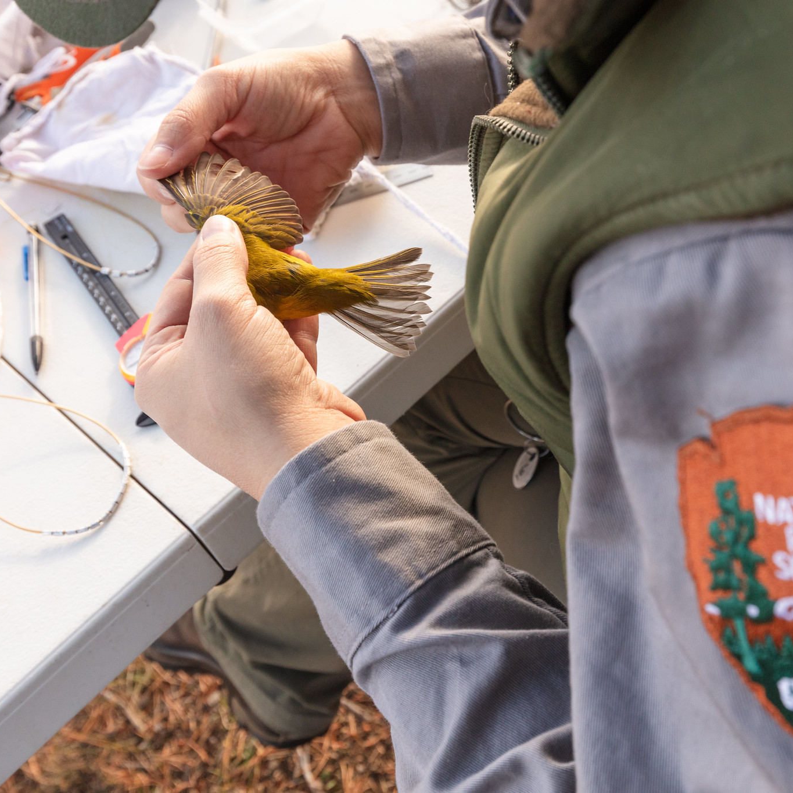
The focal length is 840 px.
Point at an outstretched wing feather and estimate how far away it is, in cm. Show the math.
Pixel: (236, 192)
Opposite edges: (168, 176), (301, 226)
Span in pixels = √((301 − 168)² + (226 − 176)²) = 142 px
Real span ≈ 6.9 cm
Depth = focal length × real span ÷ span in pixels = 840 × 6.9 ÷ 142 = 40.8 cm
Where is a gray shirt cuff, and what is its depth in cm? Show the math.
Pixel: (362, 528)
Opposite edges: (315, 442), (403, 599)
Span in pixels = √((403 − 315)² + (599 − 442)²) = 180 px
Real span ≈ 6.9 cm
Depth = focal length × real span ÷ span in pixels = 840 × 6.9 ÷ 180 = 32.2 cm
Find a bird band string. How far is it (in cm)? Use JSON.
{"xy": [81, 196], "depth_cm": 53.2}
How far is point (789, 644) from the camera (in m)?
0.214
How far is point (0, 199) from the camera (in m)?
0.530
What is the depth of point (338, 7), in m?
0.601
